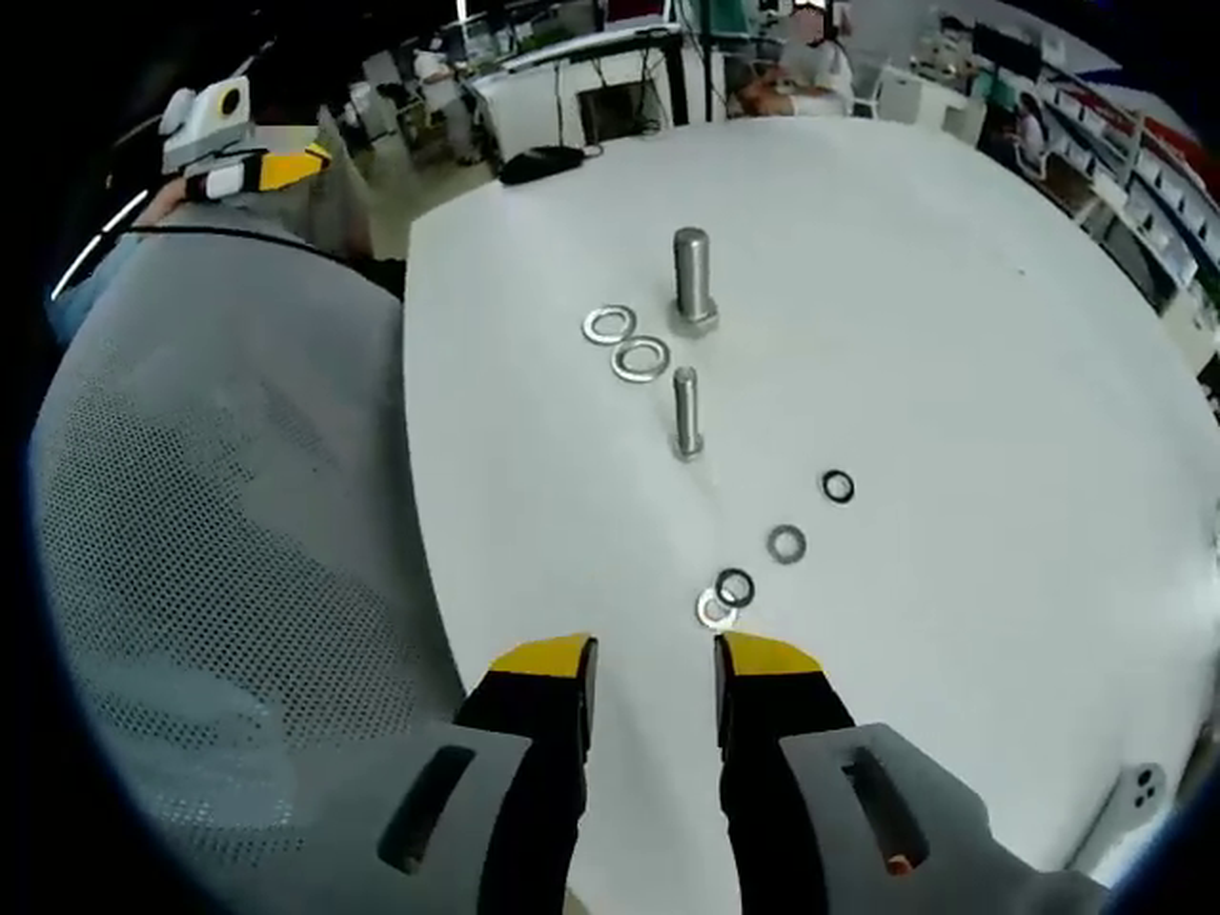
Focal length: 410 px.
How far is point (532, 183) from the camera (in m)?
0.406
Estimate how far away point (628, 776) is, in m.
0.138
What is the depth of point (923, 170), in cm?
37.9
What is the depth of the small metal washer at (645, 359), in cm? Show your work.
Physical span: about 3.5 cm
Edge pixels: (612, 359), (670, 359)
Apparent span = 670 - 612 = 58 px
Distance = focal length * physical span / apparent span = 410 * 3.5 / 58 = 24.7 cm
